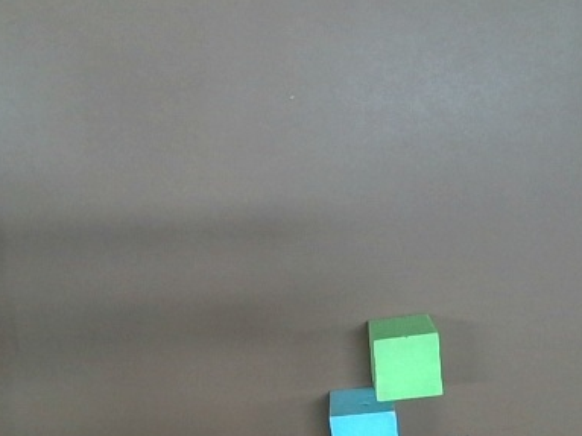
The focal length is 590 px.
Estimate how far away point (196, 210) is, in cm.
57.2
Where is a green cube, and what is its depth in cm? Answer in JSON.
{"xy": [406, 356], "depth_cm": 52.8}
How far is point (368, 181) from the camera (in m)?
0.561
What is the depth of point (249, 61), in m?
0.548
